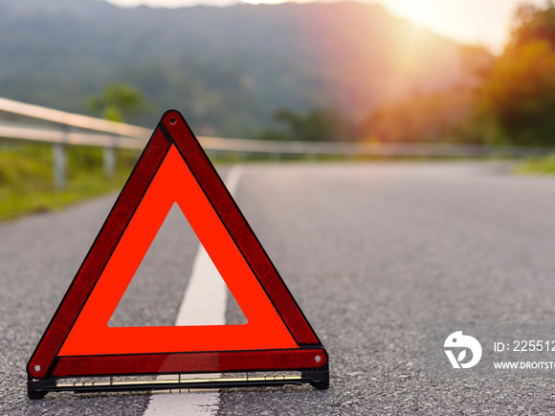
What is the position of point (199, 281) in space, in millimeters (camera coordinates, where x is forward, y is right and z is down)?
(3662, -444, 420)

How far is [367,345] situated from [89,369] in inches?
43.8

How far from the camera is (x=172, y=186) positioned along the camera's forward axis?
2158 mm

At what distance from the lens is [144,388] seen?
205 centimetres

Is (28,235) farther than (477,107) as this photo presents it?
No

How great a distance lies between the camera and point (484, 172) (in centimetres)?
1896

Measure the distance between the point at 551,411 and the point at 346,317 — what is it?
48.3 inches

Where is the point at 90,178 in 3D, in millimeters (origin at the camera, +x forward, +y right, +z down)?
(11007, -3202, -508)

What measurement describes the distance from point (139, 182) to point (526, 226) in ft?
17.0

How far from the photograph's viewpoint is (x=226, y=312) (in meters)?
2.97

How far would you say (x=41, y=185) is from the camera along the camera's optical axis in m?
9.09

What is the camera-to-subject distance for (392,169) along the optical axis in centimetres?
2045

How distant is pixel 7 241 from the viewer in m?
5.12

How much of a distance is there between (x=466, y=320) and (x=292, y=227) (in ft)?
11.6

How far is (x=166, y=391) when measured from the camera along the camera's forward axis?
2099 mm

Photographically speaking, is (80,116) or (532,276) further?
(80,116)

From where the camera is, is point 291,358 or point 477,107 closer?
point 291,358

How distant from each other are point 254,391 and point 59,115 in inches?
309

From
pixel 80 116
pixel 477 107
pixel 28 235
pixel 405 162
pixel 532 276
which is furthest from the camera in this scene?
pixel 477 107

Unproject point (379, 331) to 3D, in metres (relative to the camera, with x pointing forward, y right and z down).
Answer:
(2.82, 0.45, 0.54)

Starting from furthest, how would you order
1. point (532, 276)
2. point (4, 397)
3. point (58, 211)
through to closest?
point (58, 211) → point (532, 276) → point (4, 397)

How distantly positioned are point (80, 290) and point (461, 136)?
251 feet

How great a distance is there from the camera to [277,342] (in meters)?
2.13
